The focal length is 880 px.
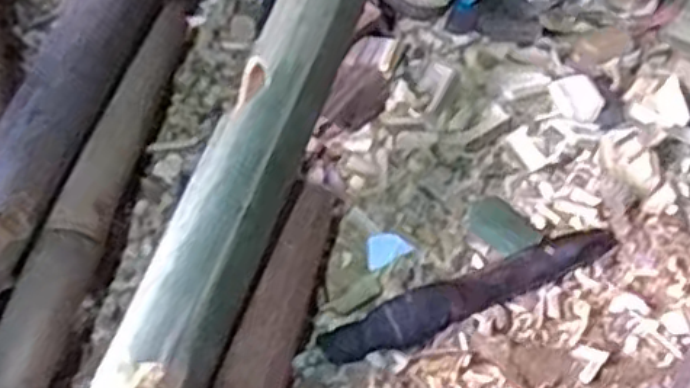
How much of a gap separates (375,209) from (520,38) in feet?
0.728

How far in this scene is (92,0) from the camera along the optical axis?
74.7cm

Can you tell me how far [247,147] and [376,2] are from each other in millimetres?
279

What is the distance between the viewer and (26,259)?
27.32 inches

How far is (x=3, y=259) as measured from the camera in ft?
2.212

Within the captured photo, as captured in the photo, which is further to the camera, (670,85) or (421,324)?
(670,85)

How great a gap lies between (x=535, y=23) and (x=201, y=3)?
1.037ft

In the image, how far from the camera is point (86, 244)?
69.0 cm

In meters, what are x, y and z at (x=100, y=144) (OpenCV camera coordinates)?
(-0.191, -0.038, 0.750)

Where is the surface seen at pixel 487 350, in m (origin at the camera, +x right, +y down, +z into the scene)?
(0.109, 0.121, 0.667)

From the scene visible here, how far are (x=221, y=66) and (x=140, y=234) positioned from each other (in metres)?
0.180

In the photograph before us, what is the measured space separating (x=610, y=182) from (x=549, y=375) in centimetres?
18.2

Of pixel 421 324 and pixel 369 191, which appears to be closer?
pixel 421 324

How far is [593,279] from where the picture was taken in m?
0.700

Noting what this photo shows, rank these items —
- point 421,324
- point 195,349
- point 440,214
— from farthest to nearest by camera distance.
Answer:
1. point 440,214
2. point 421,324
3. point 195,349

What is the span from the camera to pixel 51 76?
0.716 metres

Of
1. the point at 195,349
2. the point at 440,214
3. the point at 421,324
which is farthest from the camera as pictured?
the point at 440,214

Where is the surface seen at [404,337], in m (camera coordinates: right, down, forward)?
(0.046, 0.109, 0.669)

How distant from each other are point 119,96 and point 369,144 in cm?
20.8

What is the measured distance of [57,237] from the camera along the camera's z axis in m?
0.702

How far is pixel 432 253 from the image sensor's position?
727 millimetres

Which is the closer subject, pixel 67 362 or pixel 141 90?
pixel 67 362

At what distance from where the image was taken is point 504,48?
0.820m
